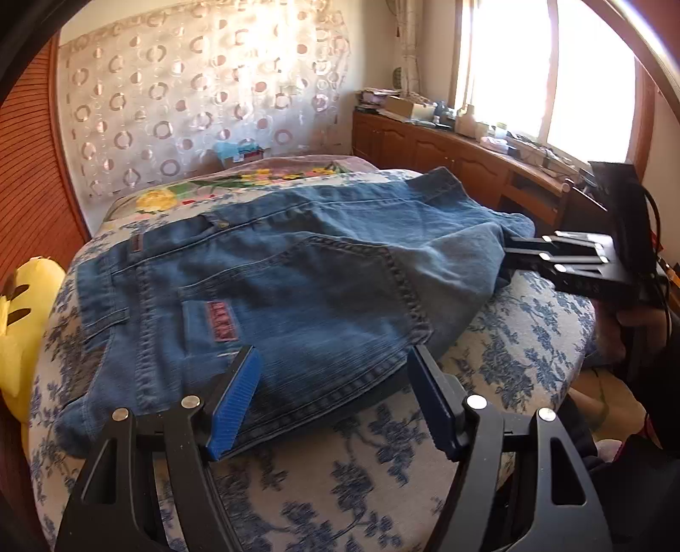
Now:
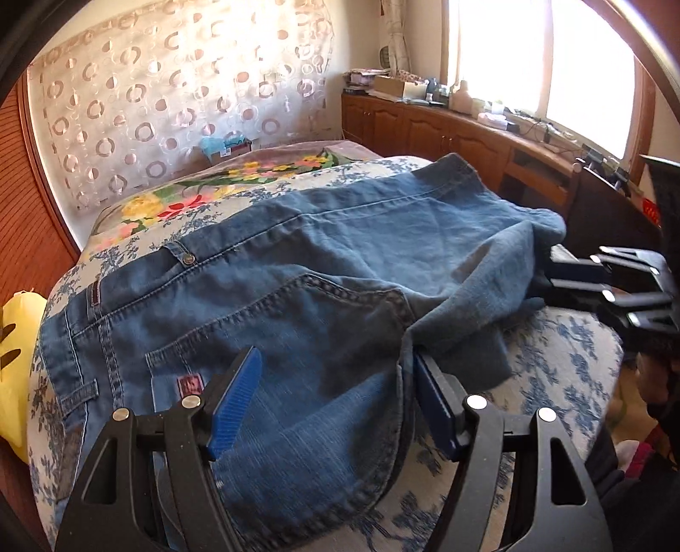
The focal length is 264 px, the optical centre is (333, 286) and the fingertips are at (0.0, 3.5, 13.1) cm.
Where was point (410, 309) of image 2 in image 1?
[396, 259]
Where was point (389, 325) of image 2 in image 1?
[379, 270]
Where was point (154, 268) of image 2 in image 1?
[191, 229]
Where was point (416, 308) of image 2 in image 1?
[400, 259]
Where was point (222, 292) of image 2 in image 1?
[247, 249]
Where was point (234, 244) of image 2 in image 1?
[259, 218]
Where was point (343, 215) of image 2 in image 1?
[344, 206]
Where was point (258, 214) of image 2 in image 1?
[278, 199]
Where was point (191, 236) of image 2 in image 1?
[223, 209]
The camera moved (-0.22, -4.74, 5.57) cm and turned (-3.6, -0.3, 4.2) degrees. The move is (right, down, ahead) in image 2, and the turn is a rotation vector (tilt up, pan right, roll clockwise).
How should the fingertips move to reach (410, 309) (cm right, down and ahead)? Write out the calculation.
In image 1: (396, 259)
Lens distortion: small
Without the rotation = (396, 259) rotated by (3.6, 0.3, -4.2) degrees = (395, 237)
Parallax in y = 237 - 309 = -72 px
Pixels from centre = 237 - 286 = -49 px
Depth = (focal length · move down - pixels from centre · move ahead) / parallax = (264 · (-4.74) - (-49) · 5.57) / (-72) = (-1251.36 - (-272.93)) / (-72) = -978.43 / (-72) = 13.6 cm
Right of the camera = (x - centre x) · depth / focal length = (410 - 333) · 13.6 / 264 = 4.0 cm
Down from the camera = (y - centre y) · depth / focal length = (309 - 286) · 13.6 / 264 = 1.2 cm
From the fingertips = (right, down, depth) - fingertips = (4.0, 1.2, 13.6) - (0.0, 3.5, 13.1) = (4.0, -2.3, 0.5) cm
Would the fingertips close on that exact spot? no
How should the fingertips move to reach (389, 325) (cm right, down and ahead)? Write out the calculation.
In image 1: (379, 270)
Lens distortion: small
Without the rotation = (379, 270) rotated by (3.6, 0.3, -4.2) degrees = (379, 250)
Parallax in y = 250 - 325 = -75 px
Pixels from centre = 250 - 286 = -36 px
Depth = (focal length · move down - pixels from centre · move ahead) / parallax = (264 · (-4.74) - (-36) · 5.57) / (-75) = (-1251.36 - (-200.52)) / (-75) = -1050.84 / (-75) = 14.0 cm
Right of the camera = (x - centre x) · depth / focal length = (389 - 333) · 14.0 / 264 = 3.0 cm
Down from the camera = (y - centre y) · depth / focal length = (325 - 286) · 14.0 / 264 = 2.1 cm
From the fingertips = (right, down, depth) - fingertips = (3.0, 2.1, 14.0) - (0.0, 3.5, 13.1) = (3.0, -1.4, 0.9) cm
Would the fingertips close on that exact spot? maybe
